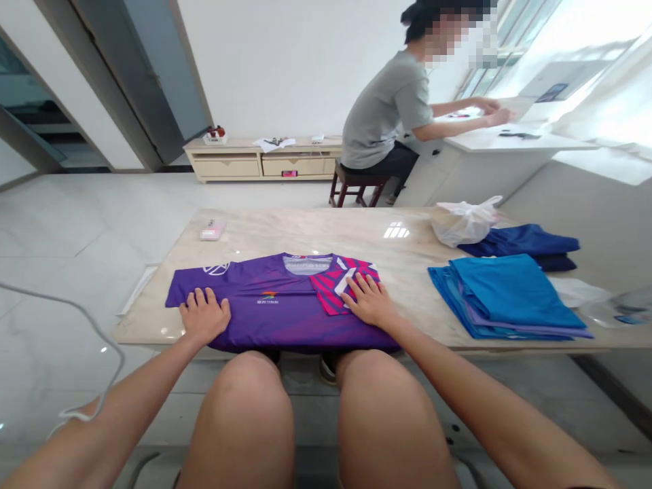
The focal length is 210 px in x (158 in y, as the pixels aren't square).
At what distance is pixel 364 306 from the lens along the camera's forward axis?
1.759 feet

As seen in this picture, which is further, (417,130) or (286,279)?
(417,130)

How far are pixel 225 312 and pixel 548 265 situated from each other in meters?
0.950

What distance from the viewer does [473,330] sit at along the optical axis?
21.79 inches

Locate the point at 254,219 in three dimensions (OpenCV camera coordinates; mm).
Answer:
(-299, -137, 841)

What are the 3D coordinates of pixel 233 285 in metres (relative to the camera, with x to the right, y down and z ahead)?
(-0.266, 0.156, 0.570)

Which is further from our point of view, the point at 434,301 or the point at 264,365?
the point at 434,301

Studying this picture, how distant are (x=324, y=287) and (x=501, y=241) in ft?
1.961

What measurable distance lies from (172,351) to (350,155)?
53.05 inches

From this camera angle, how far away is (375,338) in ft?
1.692

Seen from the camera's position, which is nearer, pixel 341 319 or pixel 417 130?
pixel 341 319

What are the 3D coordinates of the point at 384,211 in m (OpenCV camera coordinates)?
(0.247, -0.195, 1.005)

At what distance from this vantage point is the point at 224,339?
1.489 ft

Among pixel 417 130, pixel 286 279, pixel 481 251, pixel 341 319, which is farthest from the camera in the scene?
pixel 417 130

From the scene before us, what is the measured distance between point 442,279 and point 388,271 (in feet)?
0.469

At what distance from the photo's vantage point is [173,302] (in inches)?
19.76

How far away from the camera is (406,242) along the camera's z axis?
827mm

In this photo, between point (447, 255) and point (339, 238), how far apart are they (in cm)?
35.7

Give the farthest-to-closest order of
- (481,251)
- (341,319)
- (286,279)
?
(481,251)
(286,279)
(341,319)

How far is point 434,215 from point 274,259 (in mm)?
580

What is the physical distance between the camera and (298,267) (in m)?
0.646

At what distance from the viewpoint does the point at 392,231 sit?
0.859 meters

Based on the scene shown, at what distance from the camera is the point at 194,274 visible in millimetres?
586
